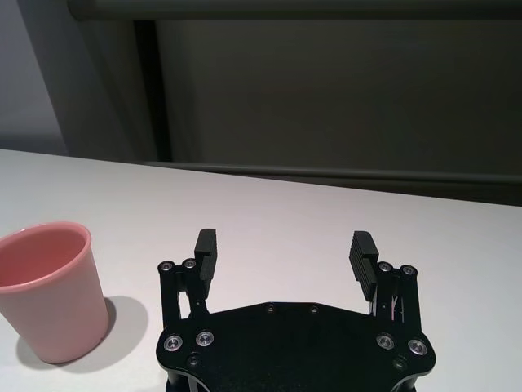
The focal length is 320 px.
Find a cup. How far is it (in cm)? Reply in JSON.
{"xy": [51, 297], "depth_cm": 19.5}
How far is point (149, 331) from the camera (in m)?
0.250
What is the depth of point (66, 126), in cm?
61.3
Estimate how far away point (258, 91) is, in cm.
87.6
